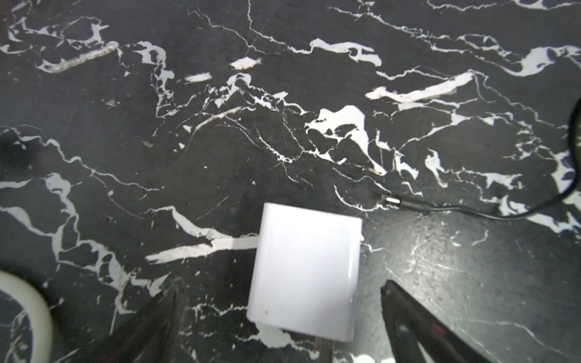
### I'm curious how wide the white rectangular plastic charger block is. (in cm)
It measures about 4.7 centimetres.

